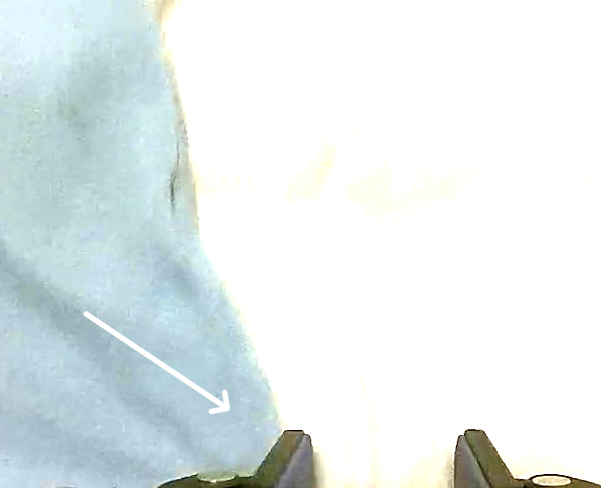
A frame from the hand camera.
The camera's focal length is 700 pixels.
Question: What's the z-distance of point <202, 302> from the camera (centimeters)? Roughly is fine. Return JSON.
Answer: {"estimate_cm": 19}

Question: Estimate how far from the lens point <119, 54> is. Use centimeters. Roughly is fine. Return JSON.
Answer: {"estimate_cm": 20}

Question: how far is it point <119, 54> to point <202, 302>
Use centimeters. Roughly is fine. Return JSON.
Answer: {"estimate_cm": 8}

